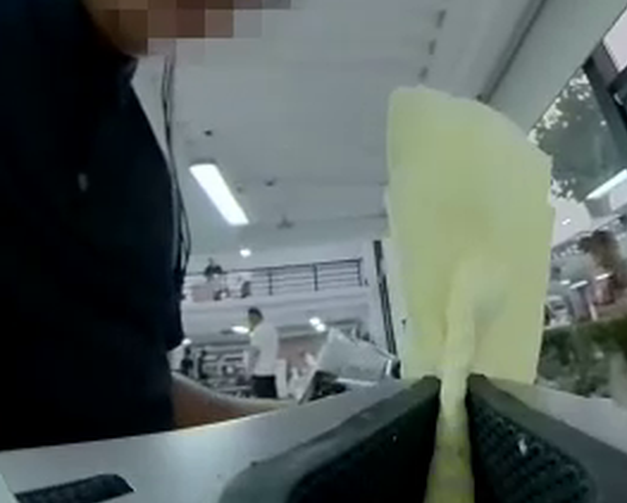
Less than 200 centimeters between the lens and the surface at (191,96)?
no

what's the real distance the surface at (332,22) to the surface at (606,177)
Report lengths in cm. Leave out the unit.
172

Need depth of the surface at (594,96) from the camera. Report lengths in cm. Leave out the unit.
104

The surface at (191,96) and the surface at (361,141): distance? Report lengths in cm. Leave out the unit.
138

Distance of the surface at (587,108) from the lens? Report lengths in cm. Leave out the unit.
111

